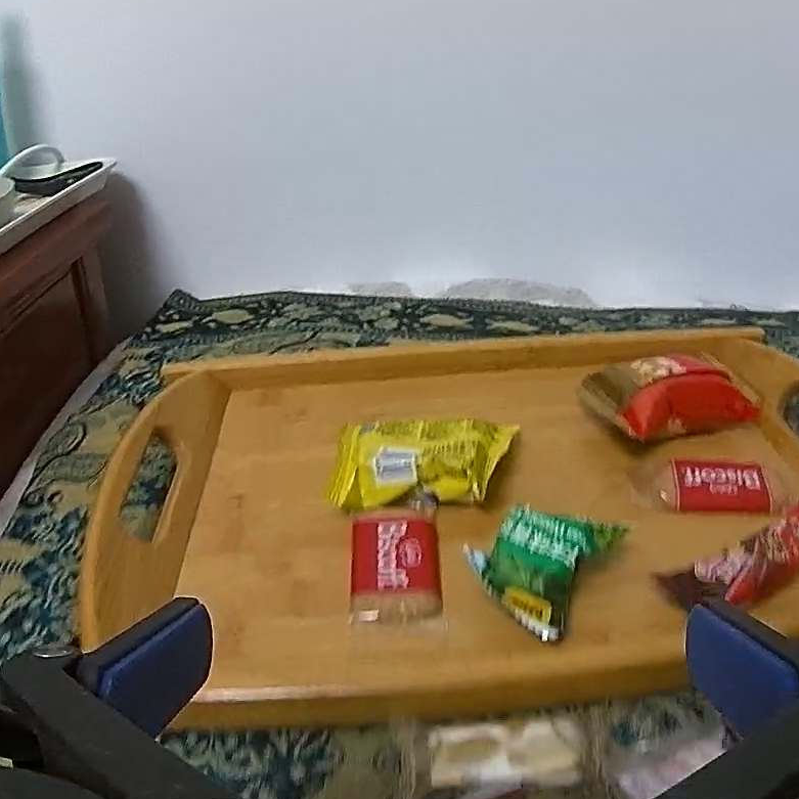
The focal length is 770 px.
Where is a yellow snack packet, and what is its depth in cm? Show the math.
Pixel: (386, 459)
Edge pixels: (335, 468), (501, 457)
Apparent size = sqrt((501 - 335)^2 + (468 - 457)^2) = 166 px
Physical size ≈ 7.6 cm
Depth = focal length * physical size / apparent size = 770 * 7.6 / 166 = 35.3 cm
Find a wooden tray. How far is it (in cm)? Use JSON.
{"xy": [250, 533], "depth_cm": 33.1}
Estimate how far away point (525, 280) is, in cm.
65.0
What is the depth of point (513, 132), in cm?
58.9
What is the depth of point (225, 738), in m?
0.247
